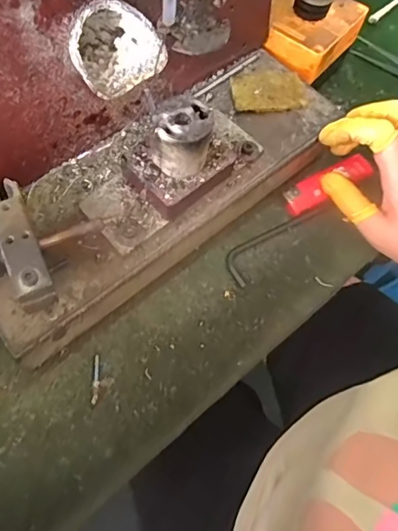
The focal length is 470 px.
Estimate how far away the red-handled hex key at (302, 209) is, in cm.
37.1
